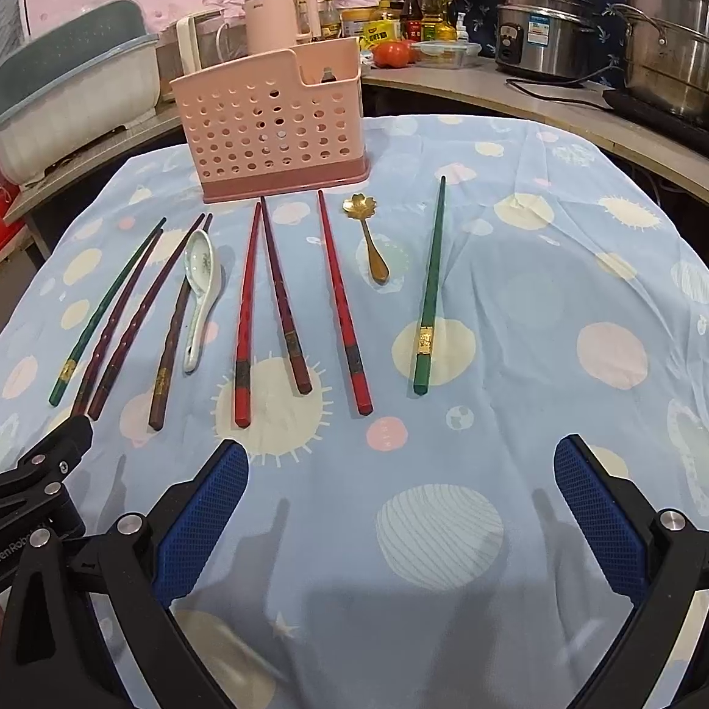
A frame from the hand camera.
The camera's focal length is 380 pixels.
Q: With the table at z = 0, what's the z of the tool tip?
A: I'd estimate 38 millimeters.
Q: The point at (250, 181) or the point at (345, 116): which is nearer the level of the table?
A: It's the point at (250, 181).
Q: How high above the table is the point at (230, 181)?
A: It's 18 millimeters up.
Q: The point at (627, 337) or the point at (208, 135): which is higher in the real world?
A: It's the point at (208, 135).
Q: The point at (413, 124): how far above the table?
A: It's 17 millimeters up.
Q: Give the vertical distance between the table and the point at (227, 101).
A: It's 106 millimeters up.
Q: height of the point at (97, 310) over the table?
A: Its height is 0 millimeters.
